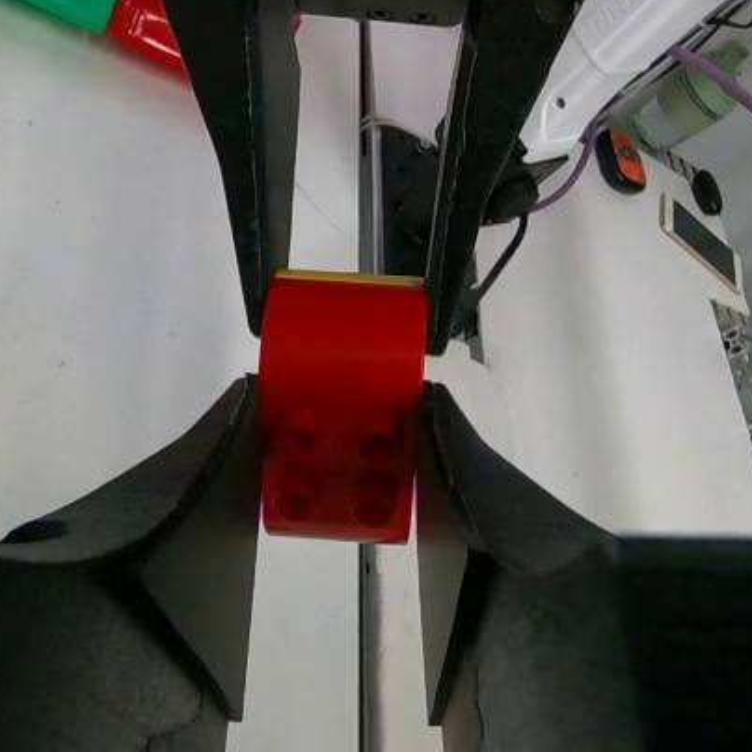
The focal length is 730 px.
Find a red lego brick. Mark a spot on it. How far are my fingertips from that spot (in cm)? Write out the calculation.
Where the fingertips would meet: pixel (342, 396), depth ~ 14.9 cm
Red lego brick: pixel (343, 334), depth ~ 14.0 cm
Ahead = object depth - fingertip depth = 14.0 - 14.9 = -0.9 cm
Right of the fingertips ~ 0.0 cm
Down from the fingertips ~ -1.3 cm
Distance = sqrt(ahead**2 + right**2 + down**2) = sqrt((-0.9)**2 + 0.0**2 + (-1.3)**2) = 1.6 cm
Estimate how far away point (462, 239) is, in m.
0.14
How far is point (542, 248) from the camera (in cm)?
74.1
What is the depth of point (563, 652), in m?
0.03
